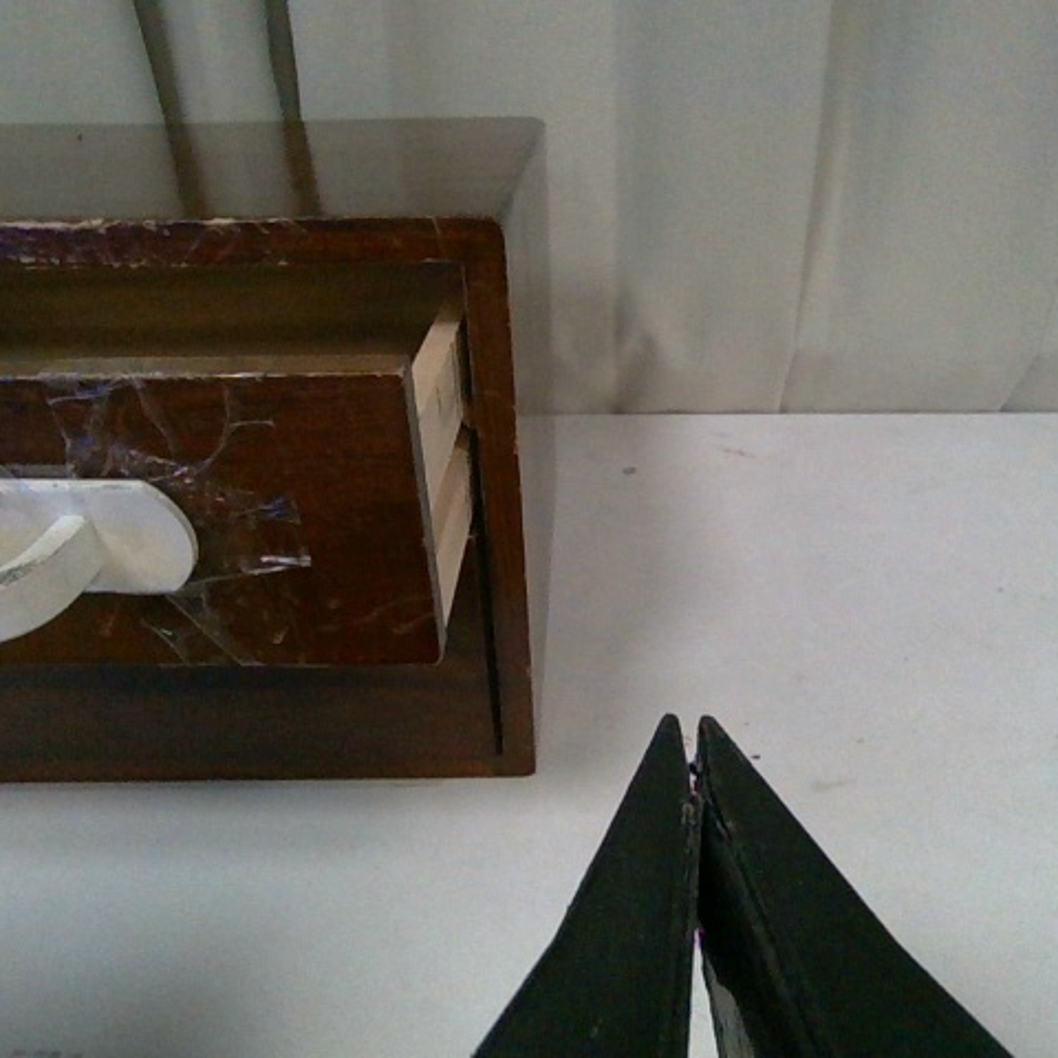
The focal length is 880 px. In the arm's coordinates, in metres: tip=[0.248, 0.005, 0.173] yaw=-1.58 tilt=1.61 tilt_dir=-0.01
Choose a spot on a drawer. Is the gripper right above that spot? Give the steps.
Drawer: pixel (331, 508)
Spot straight below the gripper: below the image
Offset right in the image ≈ -0.069 m
Offset up in the image ≈ 0.100 m
Image right, in the arm's axes = (cos(yaw), sin(yaw)) = (cos(-1.58), sin(-1.58)) = (-0.009, -1.000)
Image up, in the arm's axes = (-sin(yaw), cos(yaw)) = (1.000, -0.009)
Move = offset right × image right + offset up × image up = -0.069 × (-0.009, -1.000) + 0.100 × (1.000, -0.009) = (0.101, 0.068) m
New position = tip + move = (0.248, 0.005) + (0.101, 0.068) = (0.349, 0.073) m
Distance to move = √(0.101² + 0.068²) = 0.122 m
Lined up (within 0.02 m)? 0.122 ≥ 0.02, so no
